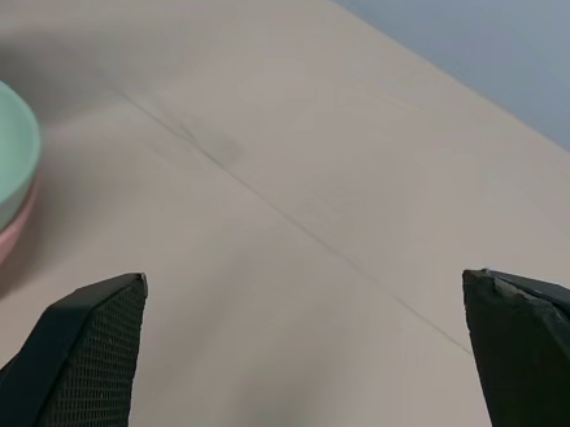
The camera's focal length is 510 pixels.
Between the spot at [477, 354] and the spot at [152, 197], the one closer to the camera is the spot at [477, 354].
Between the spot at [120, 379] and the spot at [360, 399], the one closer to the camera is the spot at [120, 379].
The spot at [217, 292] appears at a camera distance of 0.277 m.
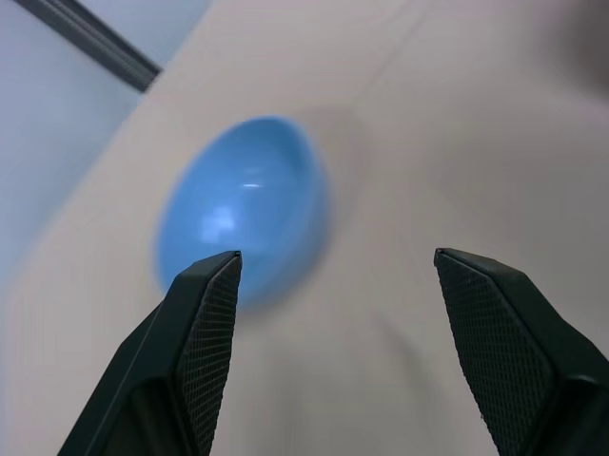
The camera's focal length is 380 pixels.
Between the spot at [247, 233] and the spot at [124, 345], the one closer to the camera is the spot at [124, 345].
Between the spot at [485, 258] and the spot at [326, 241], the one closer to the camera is the spot at [485, 258].
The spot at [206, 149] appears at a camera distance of 0.283 m.
